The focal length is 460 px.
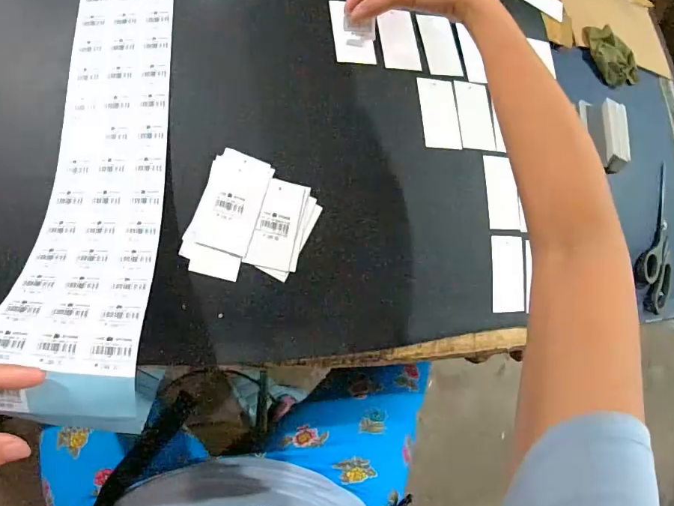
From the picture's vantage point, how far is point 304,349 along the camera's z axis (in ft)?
1.262

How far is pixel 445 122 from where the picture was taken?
439mm

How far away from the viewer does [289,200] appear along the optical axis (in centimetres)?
38.5

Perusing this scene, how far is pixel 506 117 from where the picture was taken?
0.332 m

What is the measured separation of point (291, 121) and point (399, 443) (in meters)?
0.381

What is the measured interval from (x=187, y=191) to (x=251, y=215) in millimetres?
58

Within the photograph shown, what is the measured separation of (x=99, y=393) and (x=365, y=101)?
338 millimetres

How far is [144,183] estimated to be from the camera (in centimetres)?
34.5

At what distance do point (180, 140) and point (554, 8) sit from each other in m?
0.506

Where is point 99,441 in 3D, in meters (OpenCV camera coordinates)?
(-0.237, 0.204, 0.405)

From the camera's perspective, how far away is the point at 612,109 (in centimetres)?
47.2

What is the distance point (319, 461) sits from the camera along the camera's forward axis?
460mm

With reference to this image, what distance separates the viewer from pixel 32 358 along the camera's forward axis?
0.669 feet

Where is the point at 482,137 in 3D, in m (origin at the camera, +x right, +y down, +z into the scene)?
(0.155, -0.114, 0.450)

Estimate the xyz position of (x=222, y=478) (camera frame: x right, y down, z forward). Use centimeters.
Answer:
(-9.7, 21.5, 38.9)

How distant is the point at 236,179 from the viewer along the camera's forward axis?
14.59 inches
